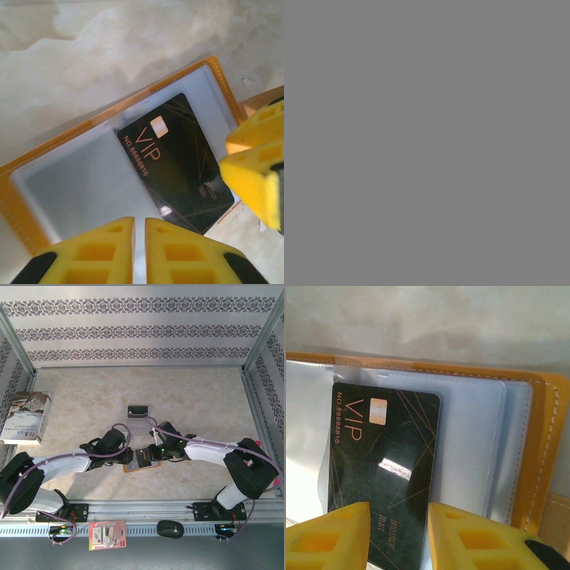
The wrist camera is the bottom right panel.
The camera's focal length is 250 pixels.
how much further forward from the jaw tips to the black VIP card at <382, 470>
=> 2.2 centimeters
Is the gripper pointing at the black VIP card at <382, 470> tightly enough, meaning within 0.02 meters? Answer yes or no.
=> Yes
